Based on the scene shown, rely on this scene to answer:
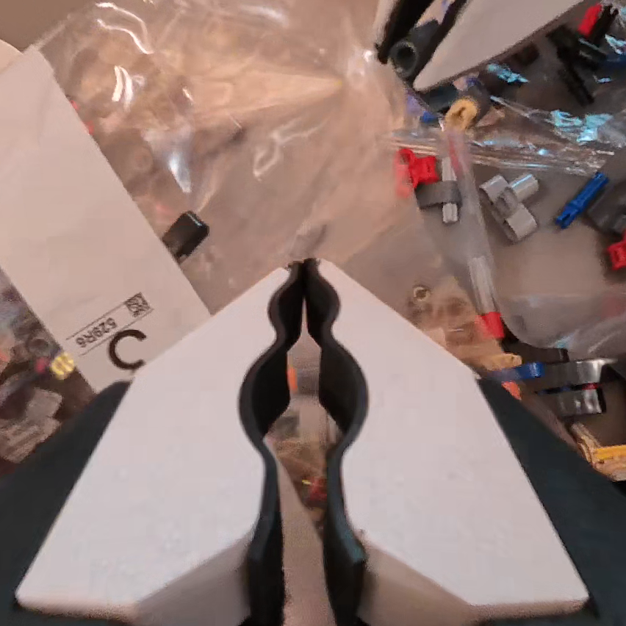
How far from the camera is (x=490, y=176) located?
21.1 cm

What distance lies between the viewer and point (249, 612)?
74mm

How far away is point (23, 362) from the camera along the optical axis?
180mm

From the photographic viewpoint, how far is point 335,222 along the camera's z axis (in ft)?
0.687

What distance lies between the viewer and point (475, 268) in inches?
7.28
